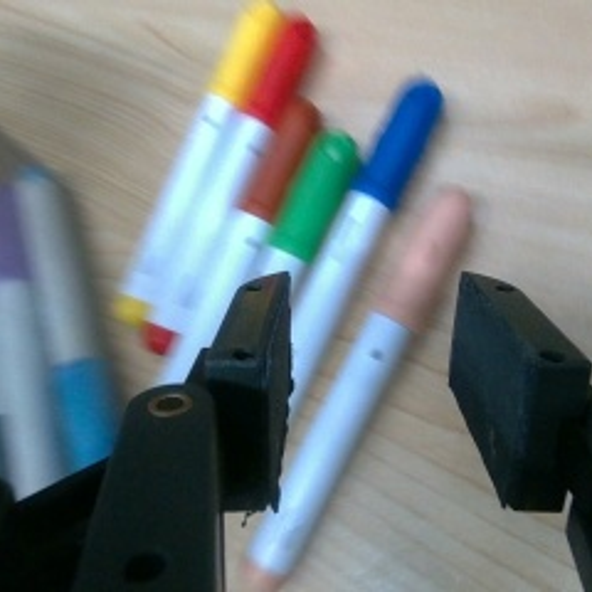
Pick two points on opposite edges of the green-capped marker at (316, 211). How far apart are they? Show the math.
Real span ≈ 1.7 cm
Opposite edges: (288, 198), (332, 219)
Apparent span = √((332 - 288)² + (219 - 198)²) = 49 px
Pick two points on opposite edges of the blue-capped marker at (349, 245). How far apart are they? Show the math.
Real span ≈ 1.6 cm
Opposite edges: (327, 235), (369, 255)
Apparent span = √((369 - 327)² + (255 - 235)²) = 47 px
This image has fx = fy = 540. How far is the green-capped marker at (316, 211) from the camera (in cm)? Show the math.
Distance = focal length · real span / apparent span = 540 · 1.7 / 49 = 18.7 cm
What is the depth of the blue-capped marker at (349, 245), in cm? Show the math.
Distance = focal length · real span / apparent span = 540 · 1.6 / 47 = 18.4 cm
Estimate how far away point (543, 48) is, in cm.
18.5
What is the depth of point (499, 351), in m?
0.084
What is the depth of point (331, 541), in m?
0.164
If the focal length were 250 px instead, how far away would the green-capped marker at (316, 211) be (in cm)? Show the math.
Distance = focal length · real span / apparent span = 250 · 1.7 / 49 = 8.7 cm
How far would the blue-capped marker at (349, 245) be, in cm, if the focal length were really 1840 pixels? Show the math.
Distance = focal length · real span / apparent span = 1840 · 1.6 / 47 = 62.6 cm
